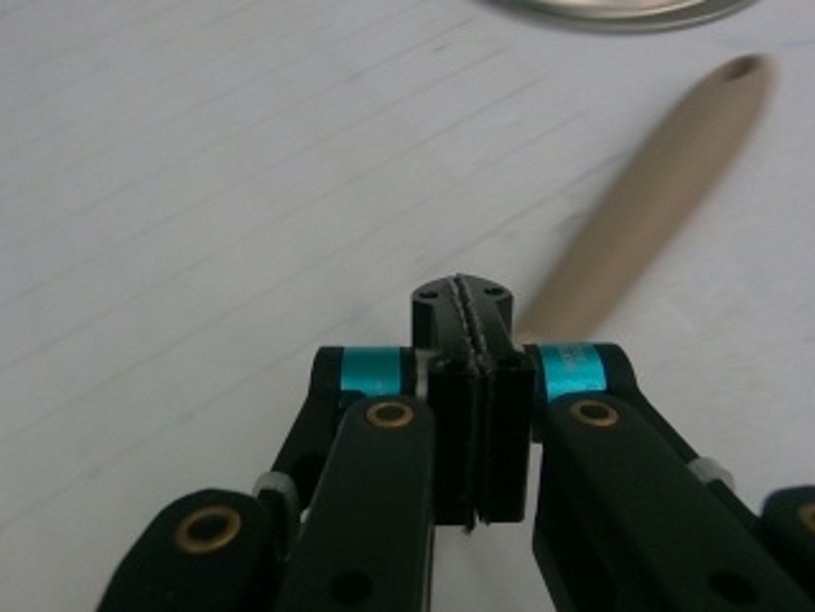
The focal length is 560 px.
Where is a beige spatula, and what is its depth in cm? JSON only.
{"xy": [668, 179], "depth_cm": 15.3}
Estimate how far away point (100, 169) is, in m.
0.175
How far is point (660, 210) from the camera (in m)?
0.149
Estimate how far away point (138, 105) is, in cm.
18.8
